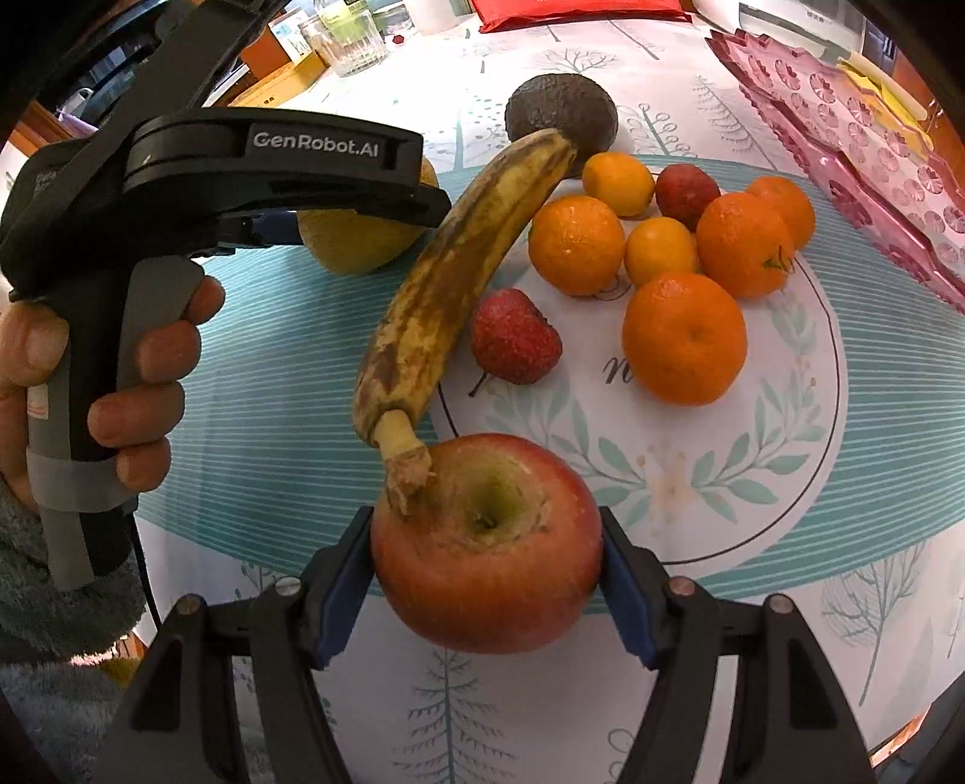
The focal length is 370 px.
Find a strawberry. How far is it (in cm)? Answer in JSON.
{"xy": [513, 344], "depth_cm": 12.3}
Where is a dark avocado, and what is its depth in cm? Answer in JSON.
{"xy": [560, 112], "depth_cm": 11.7}
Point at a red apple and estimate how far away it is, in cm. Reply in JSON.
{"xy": [484, 542], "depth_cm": 8.1}
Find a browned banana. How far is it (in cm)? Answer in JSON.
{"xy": [458, 270], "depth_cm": 12.1}
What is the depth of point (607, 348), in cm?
14.0
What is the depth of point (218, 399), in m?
0.19
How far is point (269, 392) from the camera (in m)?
0.18
